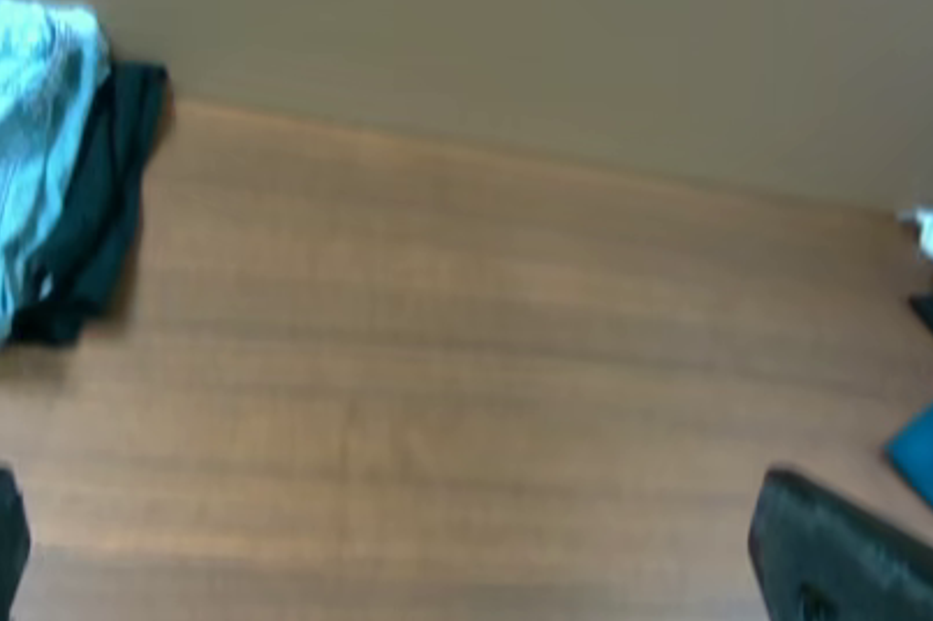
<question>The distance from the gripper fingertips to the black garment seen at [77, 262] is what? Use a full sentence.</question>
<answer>The black garment seen at [77, 262] sits 39.1cm from the gripper's fingertips.</answer>
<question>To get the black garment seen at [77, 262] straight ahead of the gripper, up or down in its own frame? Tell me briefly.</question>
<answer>Move down.</answer>
